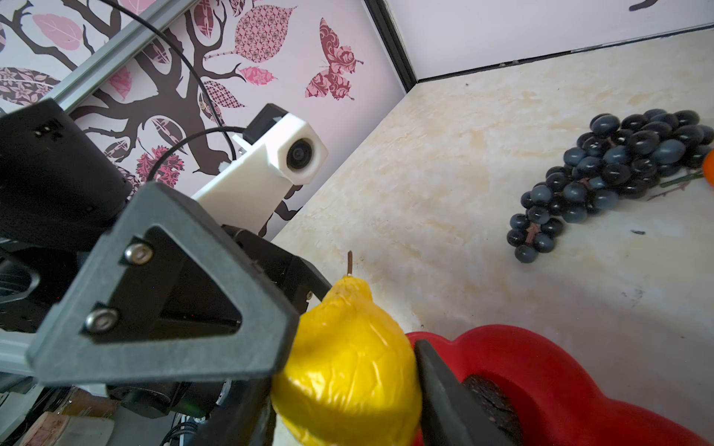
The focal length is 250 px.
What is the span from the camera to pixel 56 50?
412mm

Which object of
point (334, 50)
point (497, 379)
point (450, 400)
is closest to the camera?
point (450, 400)

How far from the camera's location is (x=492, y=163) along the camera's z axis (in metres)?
0.363

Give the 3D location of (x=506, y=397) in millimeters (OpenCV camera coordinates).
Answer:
(110, 118, 174)

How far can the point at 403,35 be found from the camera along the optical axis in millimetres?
674

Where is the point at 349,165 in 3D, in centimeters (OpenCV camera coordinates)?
(0.4, -11.5, 62.9)

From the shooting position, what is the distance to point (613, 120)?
0.766 feet

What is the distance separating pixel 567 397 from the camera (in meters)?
0.159

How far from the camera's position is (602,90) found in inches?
12.98

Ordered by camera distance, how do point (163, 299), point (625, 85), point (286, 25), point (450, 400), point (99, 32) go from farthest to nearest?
1. point (286, 25)
2. point (99, 32)
3. point (625, 85)
4. point (163, 299)
5. point (450, 400)

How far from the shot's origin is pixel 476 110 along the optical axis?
463mm

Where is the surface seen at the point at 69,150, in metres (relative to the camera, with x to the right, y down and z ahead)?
(-0.146, -0.031, 0.131)

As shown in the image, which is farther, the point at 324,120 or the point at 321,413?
the point at 324,120

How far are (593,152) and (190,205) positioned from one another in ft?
1.088

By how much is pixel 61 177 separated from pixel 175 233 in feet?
0.333

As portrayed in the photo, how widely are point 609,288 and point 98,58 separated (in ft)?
2.419

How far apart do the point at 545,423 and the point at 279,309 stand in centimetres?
21.1

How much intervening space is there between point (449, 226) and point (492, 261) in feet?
0.249

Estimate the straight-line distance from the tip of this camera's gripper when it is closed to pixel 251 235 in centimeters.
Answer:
8.7

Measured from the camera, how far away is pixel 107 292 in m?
0.081

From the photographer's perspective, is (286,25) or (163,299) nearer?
(163,299)

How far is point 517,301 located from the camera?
238 mm

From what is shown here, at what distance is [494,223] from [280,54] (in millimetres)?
564

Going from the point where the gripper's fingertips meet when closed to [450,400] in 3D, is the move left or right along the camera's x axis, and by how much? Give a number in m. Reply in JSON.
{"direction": "right", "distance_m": 0.027}

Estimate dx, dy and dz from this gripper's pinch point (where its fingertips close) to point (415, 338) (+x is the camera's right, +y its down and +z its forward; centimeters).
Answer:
(5.9, 5.1, 12.7)

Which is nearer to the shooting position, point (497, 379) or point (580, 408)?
point (580, 408)

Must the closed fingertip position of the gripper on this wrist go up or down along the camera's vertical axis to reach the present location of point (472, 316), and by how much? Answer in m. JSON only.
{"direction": "down", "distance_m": 0.046}
